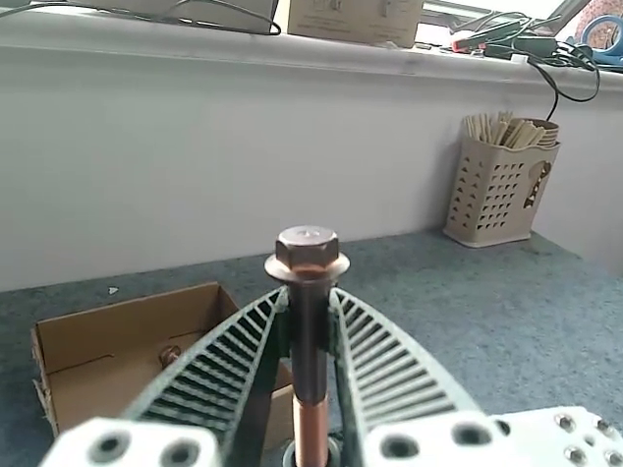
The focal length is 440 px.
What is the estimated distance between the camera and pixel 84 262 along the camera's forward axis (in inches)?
18.86

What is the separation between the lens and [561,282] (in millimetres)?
610

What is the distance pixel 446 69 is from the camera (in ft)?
1.879

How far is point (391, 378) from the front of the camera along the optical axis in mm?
89

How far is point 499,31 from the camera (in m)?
0.675

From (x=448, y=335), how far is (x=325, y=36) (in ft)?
1.220

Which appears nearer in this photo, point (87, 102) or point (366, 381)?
point (366, 381)

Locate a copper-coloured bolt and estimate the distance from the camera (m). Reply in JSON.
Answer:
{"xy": [309, 256], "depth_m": 0.109}

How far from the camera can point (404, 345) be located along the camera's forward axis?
3.86 inches

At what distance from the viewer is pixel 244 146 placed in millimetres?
509

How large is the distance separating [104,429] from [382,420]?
47mm

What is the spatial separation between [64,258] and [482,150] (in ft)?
1.775

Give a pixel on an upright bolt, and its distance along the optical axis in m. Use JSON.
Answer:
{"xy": [309, 294], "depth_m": 0.112}

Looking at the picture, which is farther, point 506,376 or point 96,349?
point 506,376

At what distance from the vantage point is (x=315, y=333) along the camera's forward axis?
11.8 cm

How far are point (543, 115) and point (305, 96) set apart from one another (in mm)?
443

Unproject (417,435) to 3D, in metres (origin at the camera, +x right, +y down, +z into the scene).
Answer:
(0.017, 0.032, 0.071)

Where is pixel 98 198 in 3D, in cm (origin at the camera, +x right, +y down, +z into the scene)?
(-21.9, -3.6, 45.8)

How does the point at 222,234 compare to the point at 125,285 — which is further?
the point at 222,234
